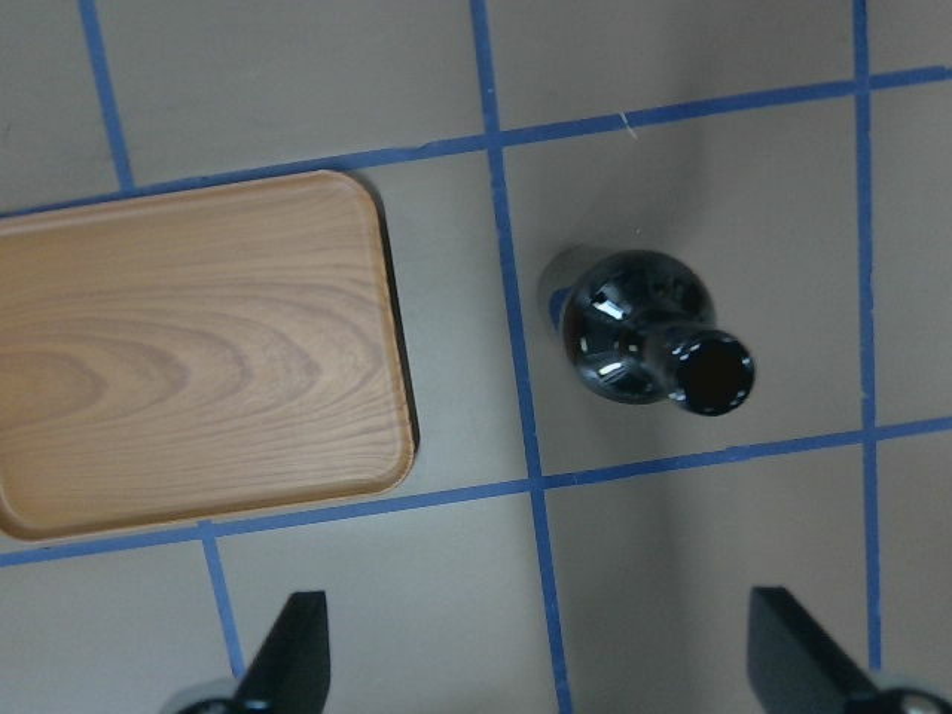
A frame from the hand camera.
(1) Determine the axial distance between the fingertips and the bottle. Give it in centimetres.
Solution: 15.7 centimetres
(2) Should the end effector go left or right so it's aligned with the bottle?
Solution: right
